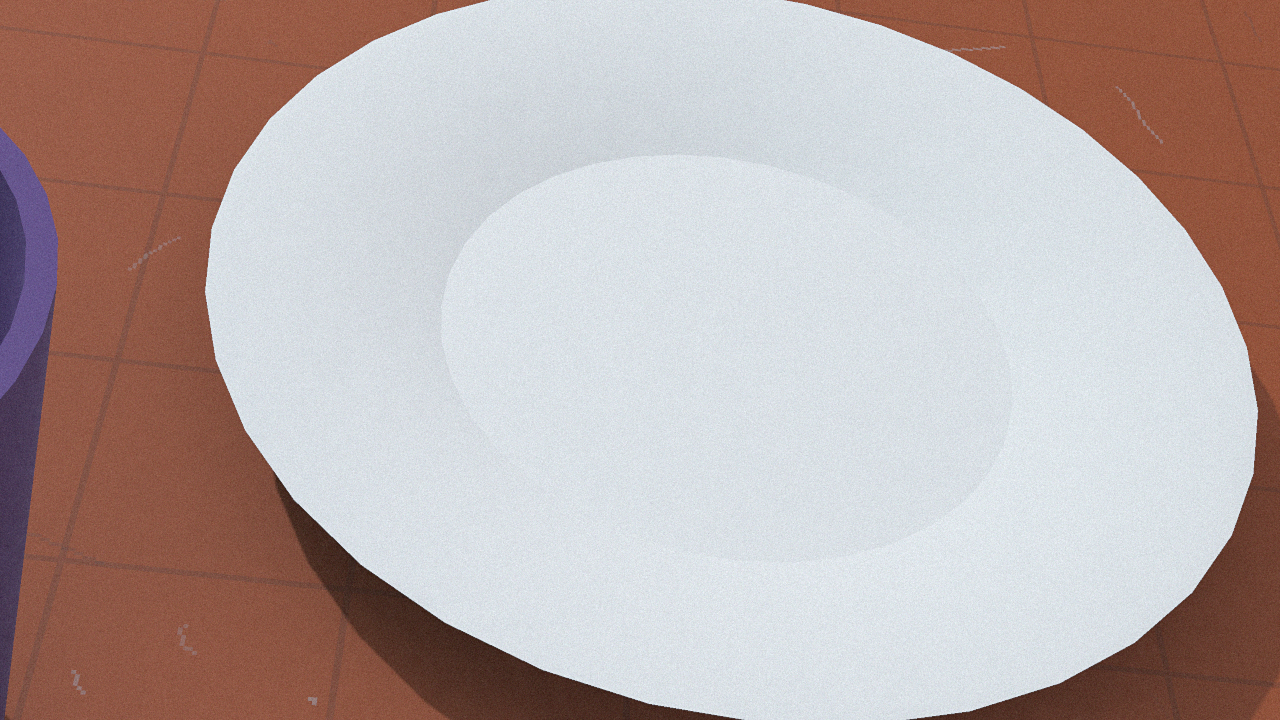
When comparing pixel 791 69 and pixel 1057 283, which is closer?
pixel 1057 283

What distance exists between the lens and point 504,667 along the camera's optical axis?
0.912 ft

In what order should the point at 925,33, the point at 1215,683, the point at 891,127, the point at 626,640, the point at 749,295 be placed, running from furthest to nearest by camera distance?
1. the point at 925,33
2. the point at 891,127
3. the point at 749,295
4. the point at 1215,683
5. the point at 626,640

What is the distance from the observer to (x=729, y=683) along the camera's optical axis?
0.264 meters

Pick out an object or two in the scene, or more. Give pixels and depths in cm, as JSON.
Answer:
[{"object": "plate", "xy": [732, 356], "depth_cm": 32.2}]

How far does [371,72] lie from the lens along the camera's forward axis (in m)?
0.344

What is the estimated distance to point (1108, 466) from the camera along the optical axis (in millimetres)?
307

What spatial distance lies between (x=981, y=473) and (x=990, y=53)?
118 mm

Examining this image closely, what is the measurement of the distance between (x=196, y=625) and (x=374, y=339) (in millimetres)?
53

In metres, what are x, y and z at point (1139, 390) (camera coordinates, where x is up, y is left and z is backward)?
(-0.005, -0.078, -0.320)

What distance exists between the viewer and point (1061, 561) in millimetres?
291

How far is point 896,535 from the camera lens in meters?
0.300

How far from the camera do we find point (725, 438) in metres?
0.309

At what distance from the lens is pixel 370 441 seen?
288mm

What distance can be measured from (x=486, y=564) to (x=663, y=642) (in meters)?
0.026

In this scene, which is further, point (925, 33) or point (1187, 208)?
point (925, 33)

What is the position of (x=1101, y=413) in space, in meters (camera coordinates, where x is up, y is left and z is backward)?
(-0.008, -0.071, -0.317)

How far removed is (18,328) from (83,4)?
0.193m
